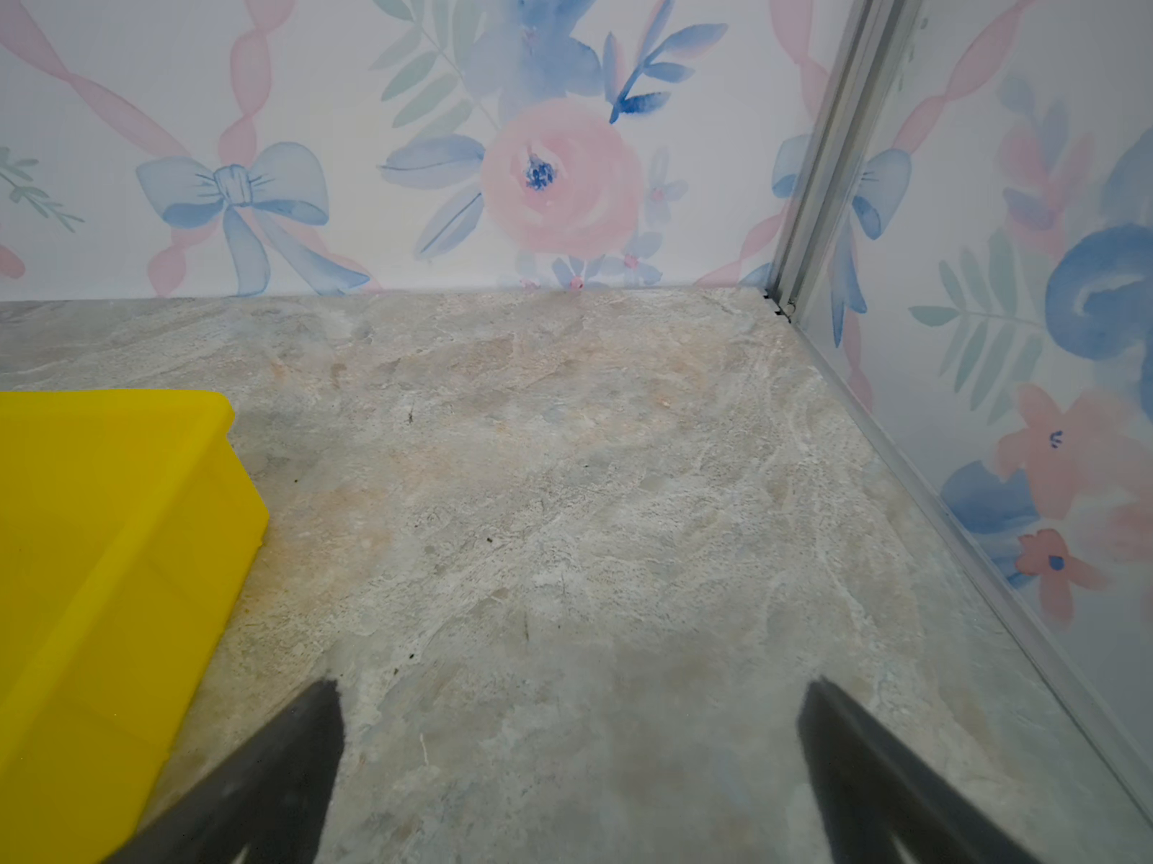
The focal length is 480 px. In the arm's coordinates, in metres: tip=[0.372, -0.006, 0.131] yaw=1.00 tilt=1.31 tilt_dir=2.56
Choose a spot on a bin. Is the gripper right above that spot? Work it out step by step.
Bin: pixel (68, 401)
Spot straight below the gripper: (562, 847)
Offset right in the picture ≈ -0.227 m
Offset up in the picture ≈ 0.137 m
Picture right, in the arm's axes = (cos(yaw), sin(yaw)) = (cos(1.00), sin(1.00)) = (0.540, 0.841)
Picture up, in the arm's axes = (-sin(yaw), cos(yaw)) = (-0.841, 0.540)
Move = offset right × picture right + offset up × picture up = -0.227 × (0.540, 0.841) + 0.137 × (-0.841, 0.540) = (-0.238, -0.117) m
Goal = tip + move = (0.372, -0.006) + (-0.238, -0.117) = (0.134, -0.123) m
Length of the move = √((-0.238)² + (-0.117)²) = 0.265 m
Lined up (within 0.02 m)? 0.265 ≥ 0.02, so no
